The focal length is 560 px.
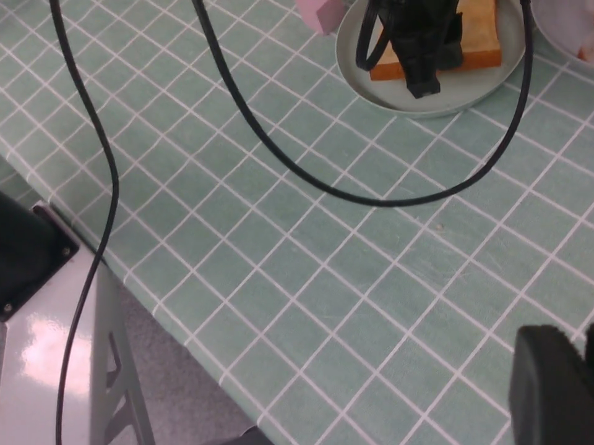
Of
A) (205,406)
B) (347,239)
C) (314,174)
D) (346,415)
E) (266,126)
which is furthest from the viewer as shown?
(205,406)

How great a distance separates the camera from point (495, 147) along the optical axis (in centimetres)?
48.6

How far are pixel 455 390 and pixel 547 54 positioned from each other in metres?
0.323

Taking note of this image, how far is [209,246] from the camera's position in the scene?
53.3 centimetres

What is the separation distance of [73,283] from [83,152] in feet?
0.546

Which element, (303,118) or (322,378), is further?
(303,118)

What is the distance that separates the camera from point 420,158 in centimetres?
50.5

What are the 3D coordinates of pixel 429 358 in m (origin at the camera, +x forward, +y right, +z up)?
(0.423, 0.102, -0.104)

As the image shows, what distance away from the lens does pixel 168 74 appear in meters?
0.657

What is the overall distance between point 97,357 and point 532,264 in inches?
15.05

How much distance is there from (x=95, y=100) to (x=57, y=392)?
0.336 meters

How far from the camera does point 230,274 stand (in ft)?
1.678

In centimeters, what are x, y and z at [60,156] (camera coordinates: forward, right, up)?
(64.9, -26.0, 7.3)

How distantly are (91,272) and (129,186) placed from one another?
0.101 m

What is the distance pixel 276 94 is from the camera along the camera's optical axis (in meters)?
0.594

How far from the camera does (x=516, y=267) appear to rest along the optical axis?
434mm

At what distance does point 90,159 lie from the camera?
2.074 feet

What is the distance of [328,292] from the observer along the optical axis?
47.4 centimetres

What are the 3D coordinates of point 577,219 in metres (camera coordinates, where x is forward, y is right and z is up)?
(0.435, 0.225, 0.002)

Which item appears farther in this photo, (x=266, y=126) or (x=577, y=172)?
(x=266, y=126)

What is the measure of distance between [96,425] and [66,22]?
522 millimetres

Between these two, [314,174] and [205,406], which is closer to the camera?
[314,174]

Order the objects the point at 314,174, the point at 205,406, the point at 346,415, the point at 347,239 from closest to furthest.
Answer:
the point at 346,415
the point at 347,239
the point at 314,174
the point at 205,406
